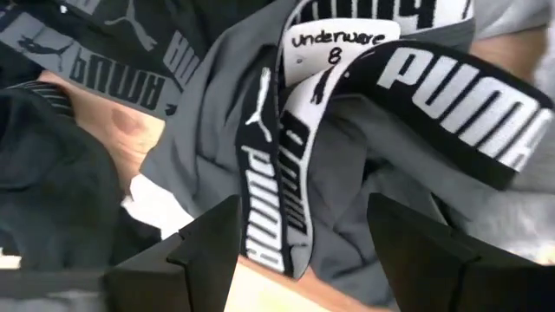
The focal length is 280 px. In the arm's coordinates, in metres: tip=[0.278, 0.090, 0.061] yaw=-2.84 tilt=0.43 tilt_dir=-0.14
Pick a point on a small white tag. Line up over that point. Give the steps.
Small white tag: pixel (324, 42)
Spot straight below the gripper: (334, 177)
Offset right in the image ≈ -0.005 m
Offset up in the image ≈ 0.067 m
Image right, in the arm's axes = (cos(yaw), sin(yaw)) = (cos(-2.84), sin(-2.84)) = (-0.955, -0.297)
Image up, in the arm's axes = (-sin(yaw), cos(yaw)) = (0.297, -0.955)
Move = offset right · image right + offset up · image up = -0.005 · (-0.955, -0.297) + 0.067 · (0.297, -0.955) = (0.025, -0.062) m
Goal = tip + move = (0.278, 0.090) + (0.025, -0.062) = (0.303, 0.028) m
Length of the move = √(0.025² + (-0.062)²) = 0.067 m
Lined up before the move (within 0.02 m)? 0.067 ≥ 0.02, so no
